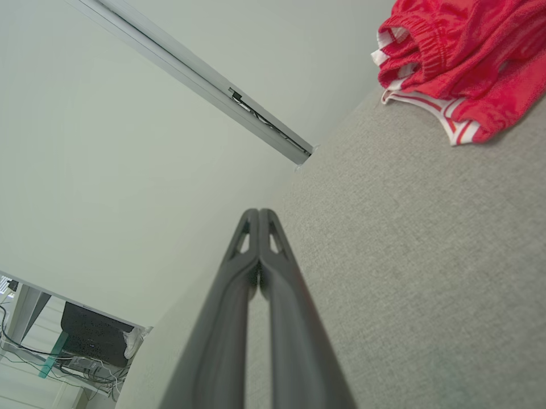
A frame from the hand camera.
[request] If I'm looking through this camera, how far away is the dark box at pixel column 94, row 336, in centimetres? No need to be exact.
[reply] It's roughly 186 cm from the lens.
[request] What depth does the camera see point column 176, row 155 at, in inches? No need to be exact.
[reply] Looks like 28 in.
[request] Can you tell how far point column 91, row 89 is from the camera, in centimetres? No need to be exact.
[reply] 60 cm from the camera.
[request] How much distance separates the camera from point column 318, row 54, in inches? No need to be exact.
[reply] Depth: 23 in.
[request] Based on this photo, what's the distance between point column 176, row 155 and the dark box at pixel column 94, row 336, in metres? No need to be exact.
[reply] Roughly 1.85 m in a straight line.
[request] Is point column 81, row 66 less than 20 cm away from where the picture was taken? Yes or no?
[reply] no
